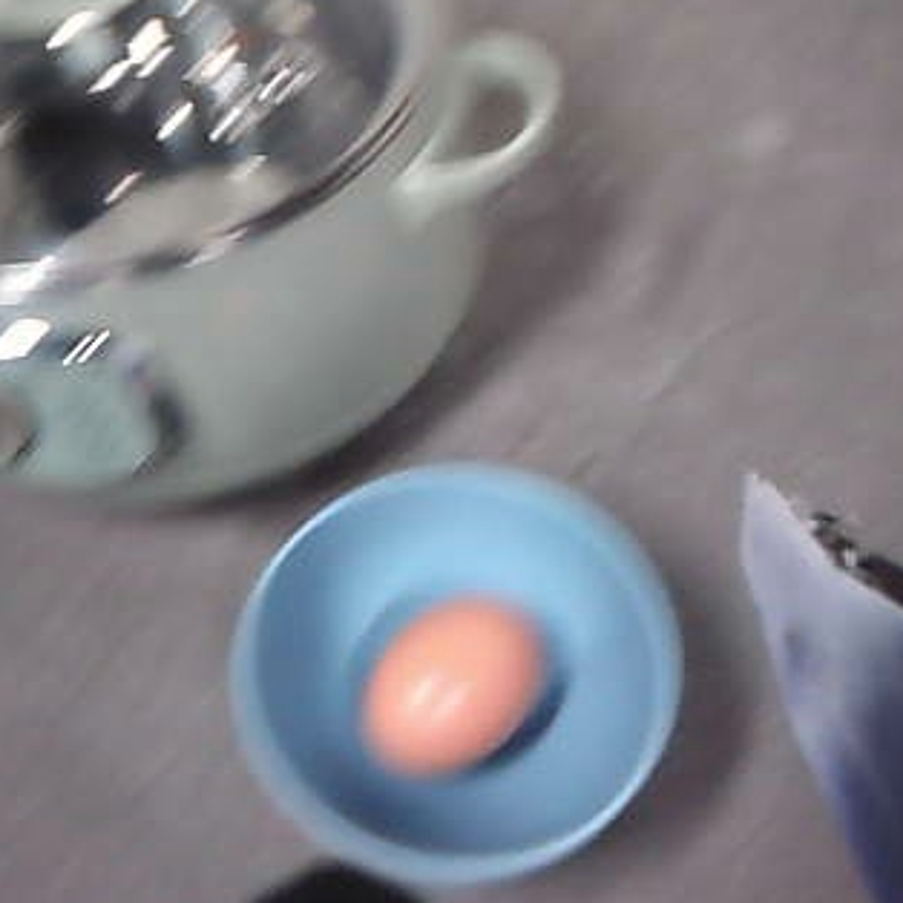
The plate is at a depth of 0.383 meters.
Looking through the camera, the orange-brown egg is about 0.372 meters away.
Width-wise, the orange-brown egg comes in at 0.058 meters.
